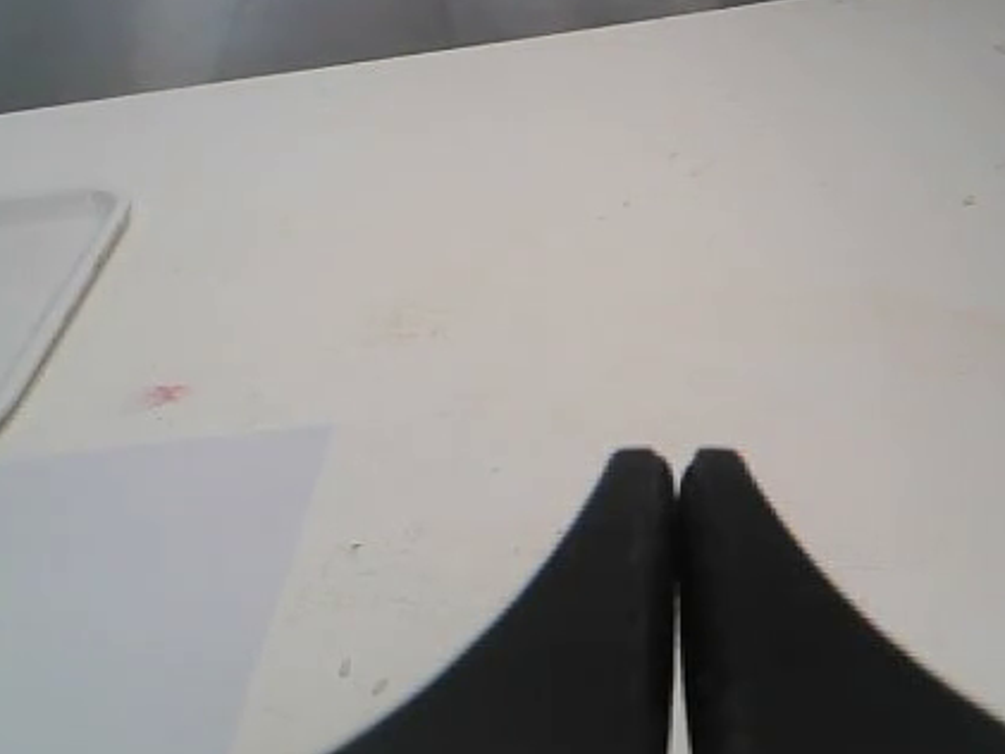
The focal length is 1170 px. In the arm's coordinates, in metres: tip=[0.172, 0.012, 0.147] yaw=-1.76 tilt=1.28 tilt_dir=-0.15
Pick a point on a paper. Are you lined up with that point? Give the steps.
Paper: pixel (84, 597)
Where the gripper would land if lowered vertically: below the picture
Gap right in the picture: about -0.194 m
Gap up in the picture: about 0.150 m
Picture right, in the arm's axes = (cos(yaw), sin(yaw)) = (cos(-1.76), sin(-1.76)) = (-0.188, -0.982)
Picture up, in the arm's axes = (-sin(yaw), cos(yaw)) = (0.982, -0.188)
Move = gap right * picture right + gap up * picture up = -0.194 * (-0.188, -0.982) + 0.150 * (0.982, -0.188) = (0.184, 0.162) m
Target = tip + move = (0.172, 0.012) + (0.184, 0.162) = (0.356, 0.174) m
Length of the move = sqrt(0.184^2 + 0.162^2) = 0.245 m
Lined up (within 0.02 m)? 0.245 >= 0.02, so no
